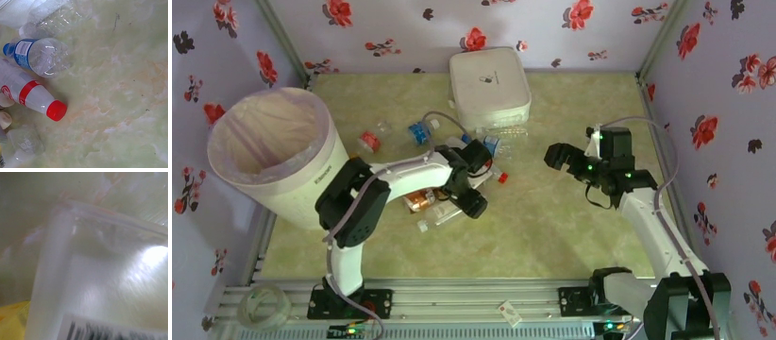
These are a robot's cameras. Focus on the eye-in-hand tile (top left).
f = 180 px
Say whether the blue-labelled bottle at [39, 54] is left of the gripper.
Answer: Yes
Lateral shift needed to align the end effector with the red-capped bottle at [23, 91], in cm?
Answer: 10.1 centimeters left, approximately.
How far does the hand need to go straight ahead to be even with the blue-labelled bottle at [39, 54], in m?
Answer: Roughly 0.188 meters ahead of the tips.
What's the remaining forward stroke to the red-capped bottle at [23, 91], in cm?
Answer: 18.2 centimeters.
